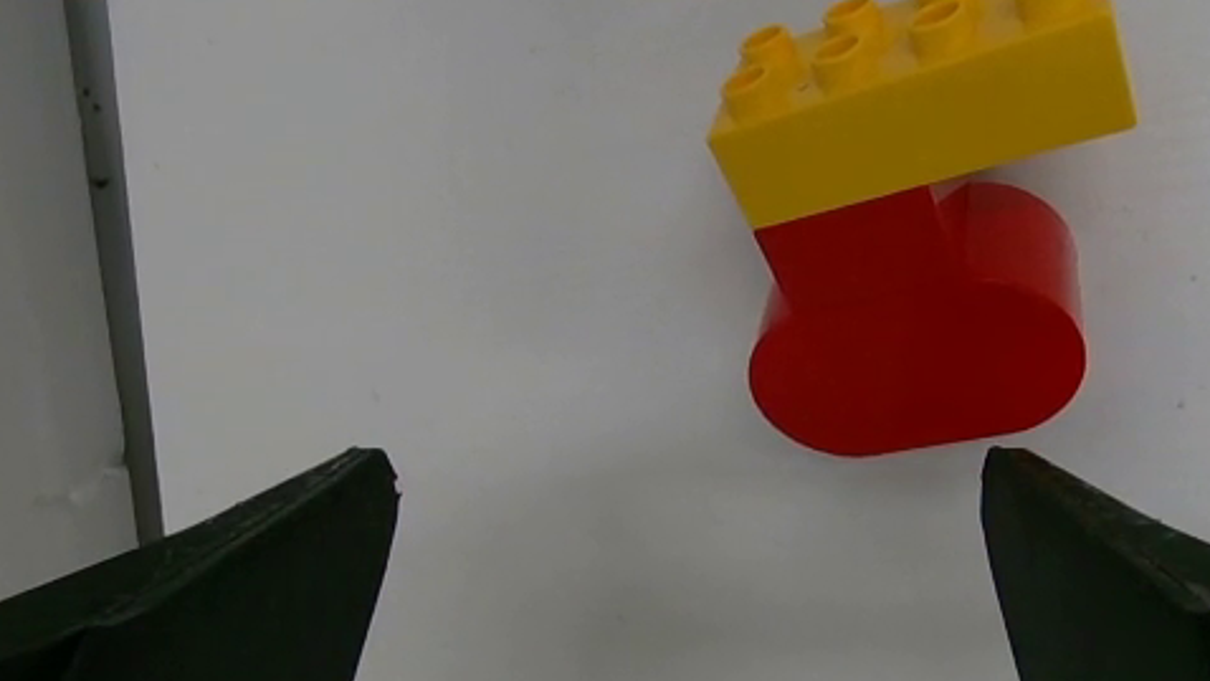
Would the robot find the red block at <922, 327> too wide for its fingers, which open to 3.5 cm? yes
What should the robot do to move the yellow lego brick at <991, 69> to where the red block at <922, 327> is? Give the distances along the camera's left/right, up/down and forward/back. 0.3 cm to the left / 3.6 cm down / 3.3 cm forward
